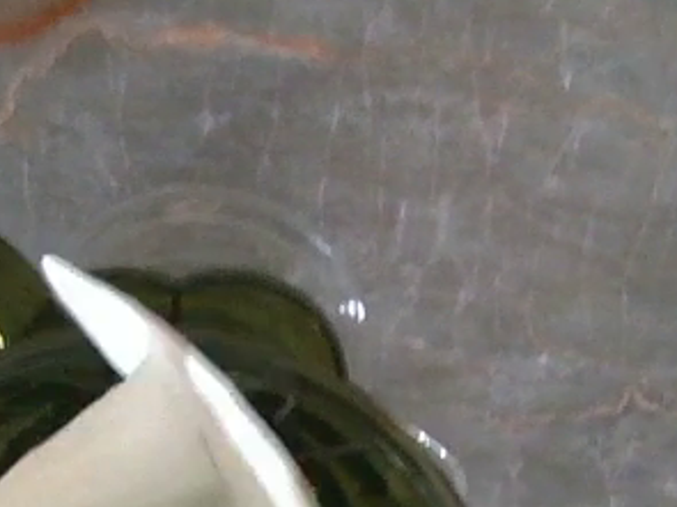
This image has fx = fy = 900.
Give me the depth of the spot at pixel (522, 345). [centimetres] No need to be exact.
31 centimeters
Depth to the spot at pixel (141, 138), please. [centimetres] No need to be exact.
28 centimeters
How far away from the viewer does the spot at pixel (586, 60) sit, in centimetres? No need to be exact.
29 centimeters
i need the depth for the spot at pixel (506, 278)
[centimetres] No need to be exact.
30 centimeters
